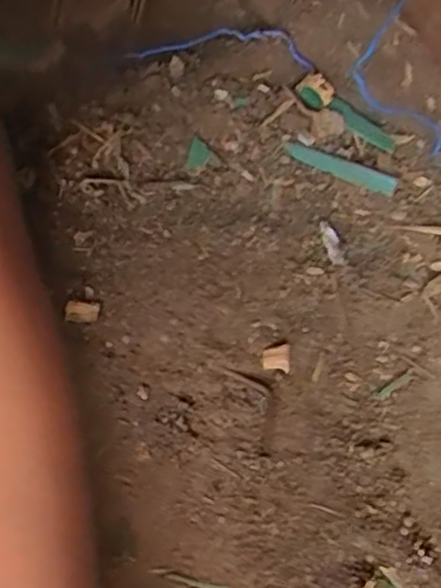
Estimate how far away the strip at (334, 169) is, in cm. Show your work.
Endpoints: (283, 147), (396, 188)
Actual size ~ 8.0 cm
Apparent size = sqrt((396 - 283)**2 + (188 - 147)**2) = 120 px
Focal length ~ 690 px
Distance from the camera = focal length * actual size / apparent size = 690 * 8.0 / 120 = 46.0 cm
